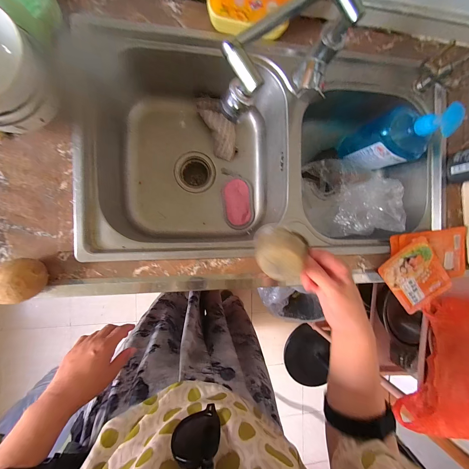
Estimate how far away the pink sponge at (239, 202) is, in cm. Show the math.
Endpoints: (234, 178), (241, 226)
True size ~ 13.4 cm
Size in the image = sqrt((241 - 234)**2 + (226 - 178)**2) = 49 px
Focal length ~ 230 px
Distance from the camera = focal length * true size / size in the image = 230 * 13.4 / 49 = 62.9 cm
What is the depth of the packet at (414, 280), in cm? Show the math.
Endpoints: (399, 251), (433, 299)
True size ~ 13.7 cm
Size in the image = sqrt((433 - 399)**2 + (299 - 251)**2) = 59 px
Distance from the camera = focal length * true size / size in the image = 230 * 13.7 / 59 = 53.4 cm
